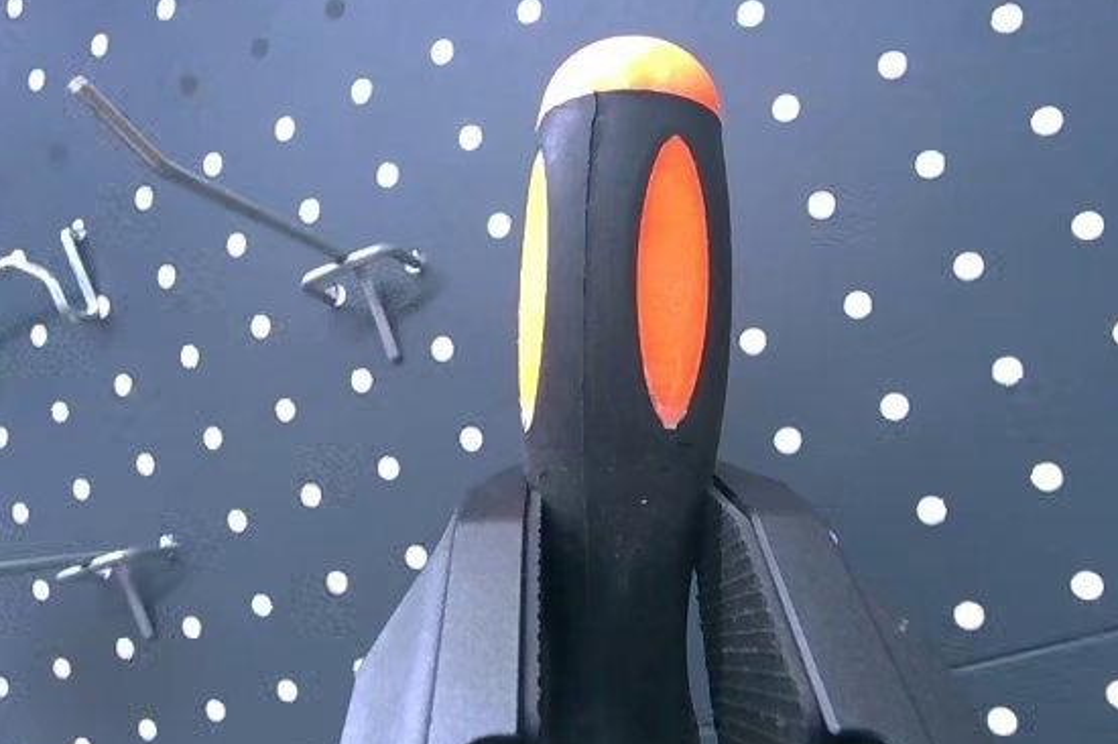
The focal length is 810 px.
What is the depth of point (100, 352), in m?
0.236
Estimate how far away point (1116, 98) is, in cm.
16.6
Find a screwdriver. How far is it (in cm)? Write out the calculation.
Pixel: (625, 267)
Edges: (524, 464), (711, 470)
Size in the image = √((711 − 524)² + (470 − 464)²) = 187 px
Physical size ≈ 2.0 cm
Distance from the camera = focal length × physical size ÷ size in the image = 810 × 2.0 ÷ 187 = 8.7 cm
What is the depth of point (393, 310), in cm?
21.0
